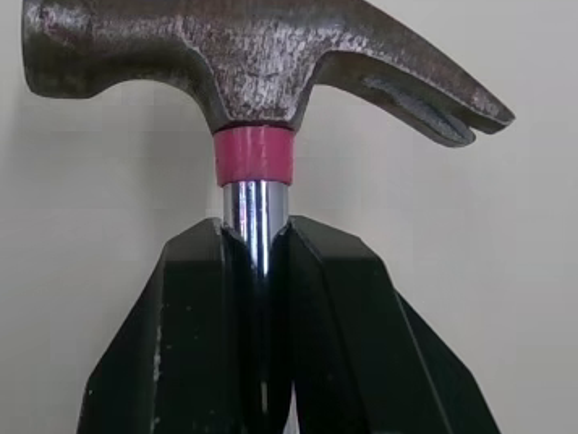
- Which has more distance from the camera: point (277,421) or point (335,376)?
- point (277,421)
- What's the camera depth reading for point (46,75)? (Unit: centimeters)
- about 9.1 cm
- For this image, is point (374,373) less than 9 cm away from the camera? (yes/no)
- yes
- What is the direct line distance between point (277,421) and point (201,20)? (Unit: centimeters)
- about 5.9 cm
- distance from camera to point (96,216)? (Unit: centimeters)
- about 13.0 cm
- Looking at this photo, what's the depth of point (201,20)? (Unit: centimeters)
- about 9.2 cm
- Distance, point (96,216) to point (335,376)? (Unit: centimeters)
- about 7.9 cm
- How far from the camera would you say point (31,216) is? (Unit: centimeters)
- about 12.7 cm
